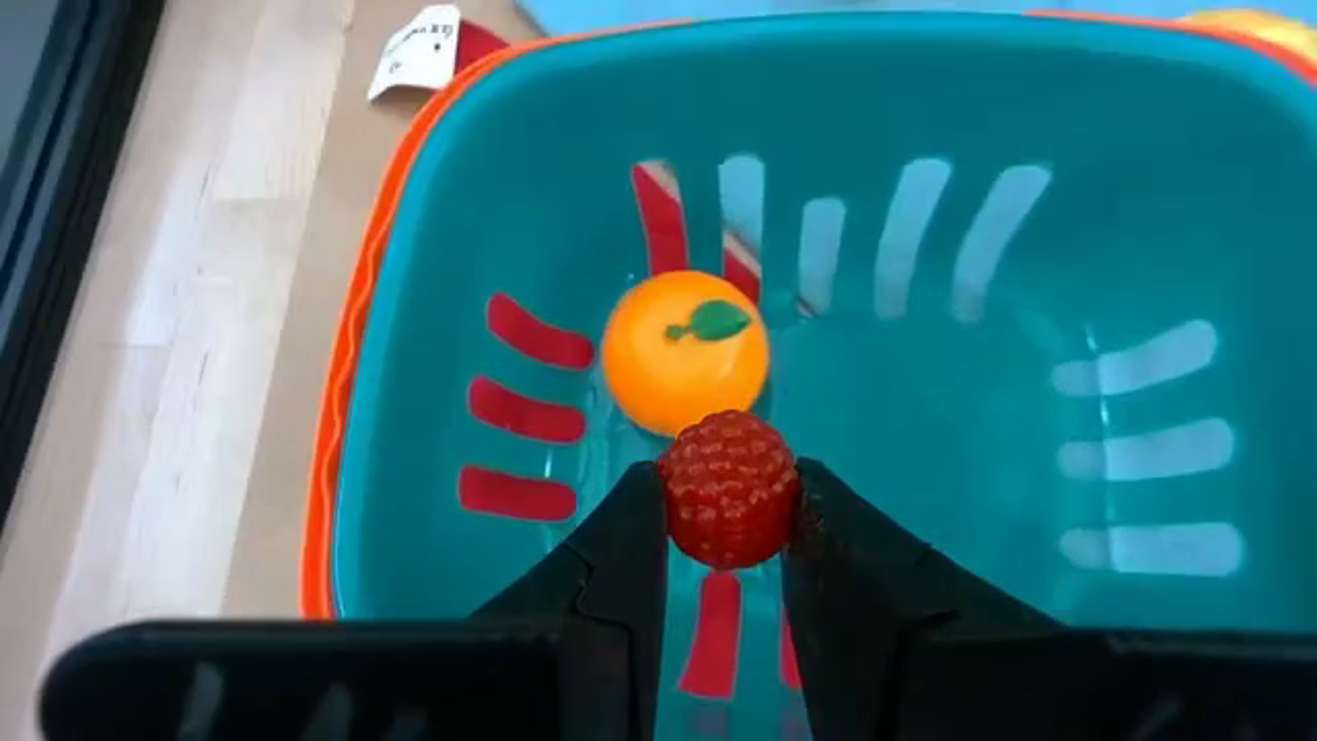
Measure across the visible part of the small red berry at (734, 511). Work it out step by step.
Actual span ≈ 2.3 cm
Opposite edges: (717, 414), (744, 566)
Span in the image = √((744 - 717)² + (566 - 414)²) = 154 px
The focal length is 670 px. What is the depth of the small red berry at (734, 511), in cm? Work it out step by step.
Depth = focal length × actual span / span in the image = 670 × 2.3 / 154 = 10.0 cm
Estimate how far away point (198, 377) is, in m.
0.26
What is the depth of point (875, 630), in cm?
6.2
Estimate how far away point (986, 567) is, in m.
0.21
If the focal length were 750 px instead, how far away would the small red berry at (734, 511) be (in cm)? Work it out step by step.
Depth = focal length × actual span / span in the image = 750 × 2.3 / 154 = 11.2 cm
